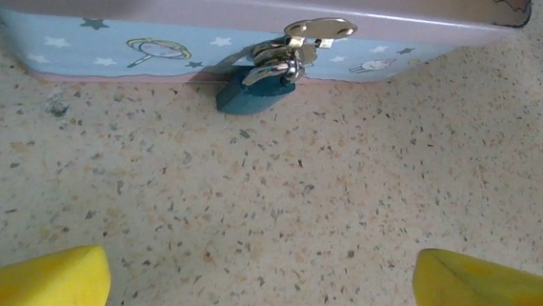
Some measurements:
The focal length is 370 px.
Which gripper-frame move puts the fingers right at the padlock near 256,88? (in cm)
The move is 0.2 cm left, 2.5 cm up and 6.0 cm forward.

